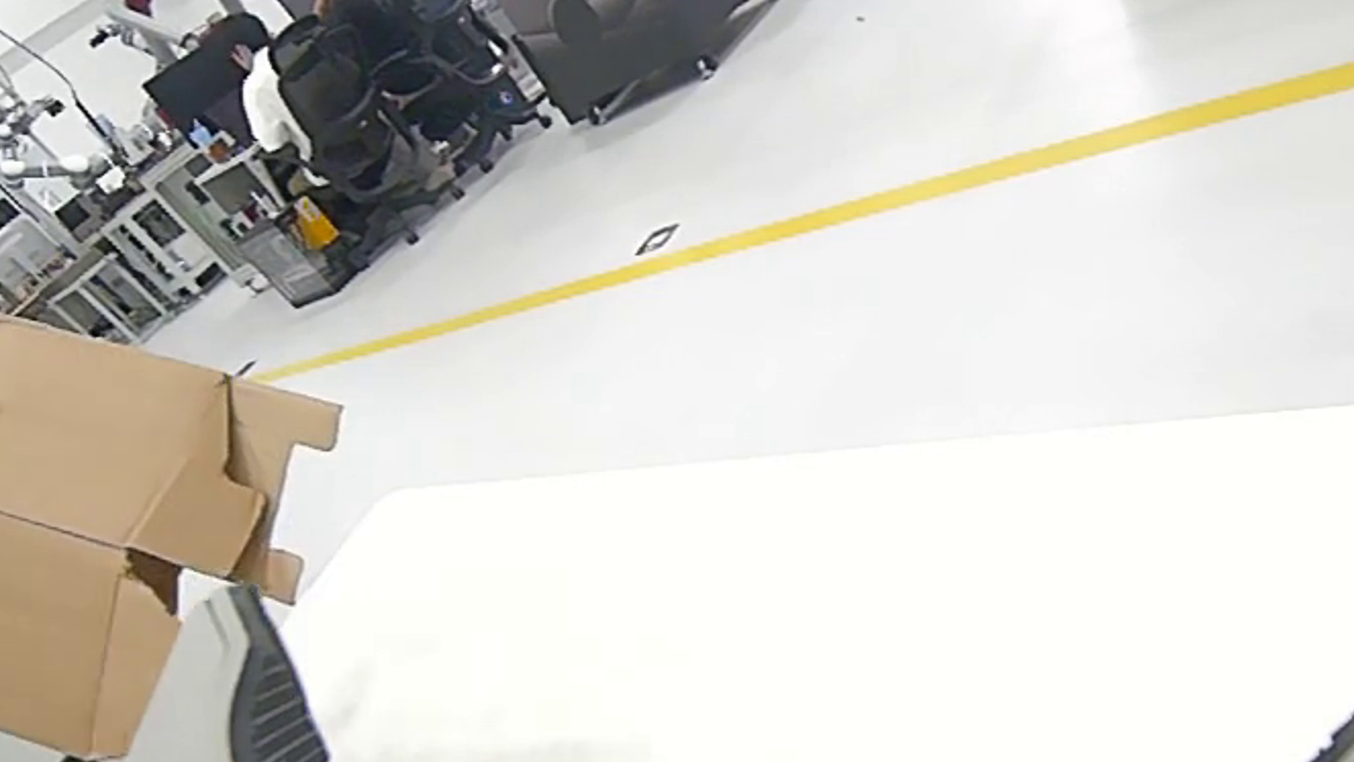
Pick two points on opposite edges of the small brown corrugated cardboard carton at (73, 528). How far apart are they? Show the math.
Physical span: about 15.2 cm
Edge pixels: (20, 736), (120, 346)
Span in the image = sqrt((120 - 20)^2 + (736 - 346)^2) = 403 px
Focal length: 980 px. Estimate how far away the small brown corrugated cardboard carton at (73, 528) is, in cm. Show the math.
Depth = focal length * physical span / span in the image = 980 * 15.2 / 403 = 37.0 cm
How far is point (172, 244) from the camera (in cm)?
485.7
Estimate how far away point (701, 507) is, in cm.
61.0
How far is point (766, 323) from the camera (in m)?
2.146
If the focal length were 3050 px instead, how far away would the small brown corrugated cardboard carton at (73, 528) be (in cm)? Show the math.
Depth = focal length * physical span / span in the image = 3050 * 15.2 / 403 = 115.0 cm
